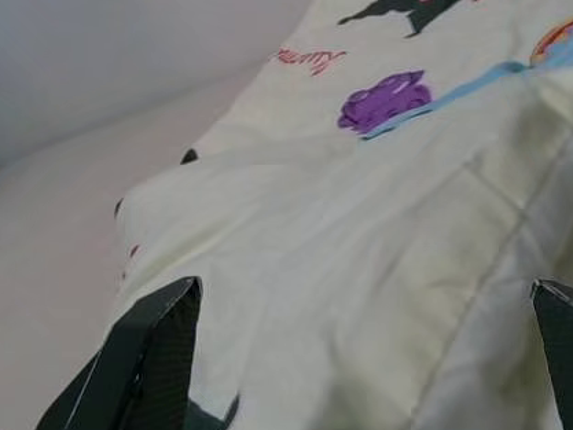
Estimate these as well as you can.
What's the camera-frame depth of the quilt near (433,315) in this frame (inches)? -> 6
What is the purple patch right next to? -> A light blue strip
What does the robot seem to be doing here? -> Probably handling or folding fabric
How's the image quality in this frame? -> It's soft and a bit blurry, with dim, muted lighting.
